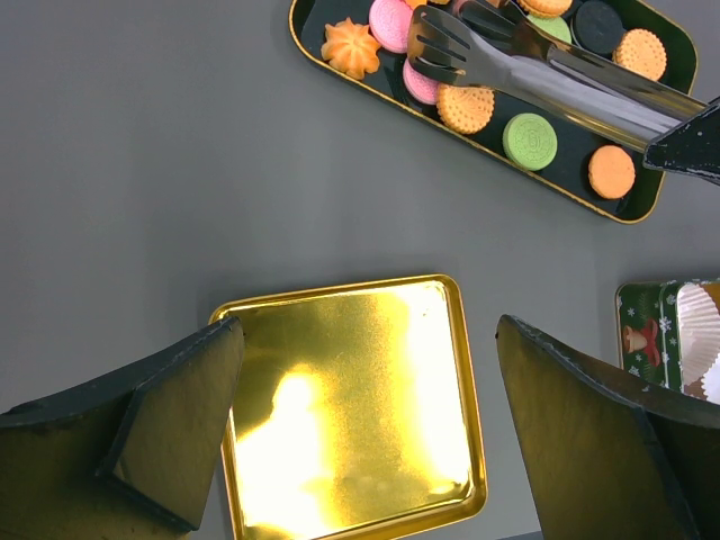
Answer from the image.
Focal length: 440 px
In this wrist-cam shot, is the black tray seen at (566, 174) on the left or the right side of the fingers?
Right
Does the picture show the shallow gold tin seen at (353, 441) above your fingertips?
No
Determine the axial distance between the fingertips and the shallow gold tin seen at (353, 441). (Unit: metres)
0.024 metres
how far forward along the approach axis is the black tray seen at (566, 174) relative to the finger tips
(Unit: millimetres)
206 millimetres
